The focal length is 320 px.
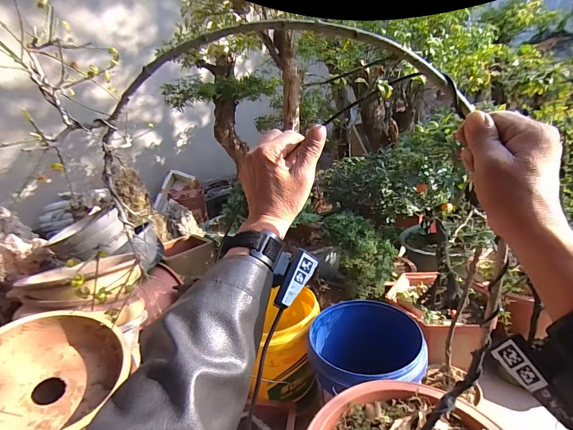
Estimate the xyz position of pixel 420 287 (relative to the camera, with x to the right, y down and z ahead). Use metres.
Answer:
(0.526, 0.287, 1.249)

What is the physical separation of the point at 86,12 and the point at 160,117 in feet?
2.439

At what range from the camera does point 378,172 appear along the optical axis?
1.193 metres

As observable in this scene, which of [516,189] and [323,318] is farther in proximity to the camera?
[323,318]

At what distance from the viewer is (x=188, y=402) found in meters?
0.226

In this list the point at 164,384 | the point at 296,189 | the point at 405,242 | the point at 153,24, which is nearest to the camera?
the point at 164,384

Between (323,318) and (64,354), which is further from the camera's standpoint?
(323,318)

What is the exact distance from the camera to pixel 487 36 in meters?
1.664

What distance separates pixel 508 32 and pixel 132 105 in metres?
2.673

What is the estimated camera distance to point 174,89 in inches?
70.54

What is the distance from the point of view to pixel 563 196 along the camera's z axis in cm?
144.9

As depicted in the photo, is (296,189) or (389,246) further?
(389,246)

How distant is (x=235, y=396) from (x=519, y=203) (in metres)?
0.291

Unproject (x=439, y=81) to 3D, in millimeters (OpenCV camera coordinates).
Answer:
(151, -131, 313)

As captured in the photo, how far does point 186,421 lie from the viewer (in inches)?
8.63

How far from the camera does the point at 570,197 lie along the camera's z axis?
141.2cm

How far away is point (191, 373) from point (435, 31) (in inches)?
72.21

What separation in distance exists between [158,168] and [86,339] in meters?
1.887

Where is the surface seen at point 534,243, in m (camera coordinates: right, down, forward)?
(0.203, 0.023, 0.261)

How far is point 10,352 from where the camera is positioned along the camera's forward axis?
60.9cm

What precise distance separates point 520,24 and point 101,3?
9.049 feet

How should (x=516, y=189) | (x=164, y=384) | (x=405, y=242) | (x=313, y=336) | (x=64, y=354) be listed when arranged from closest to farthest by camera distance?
(x=164, y=384) < (x=516, y=189) < (x=64, y=354) < (x=313, y=336) < (x=405, y=242)

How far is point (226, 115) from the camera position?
1.954 meters
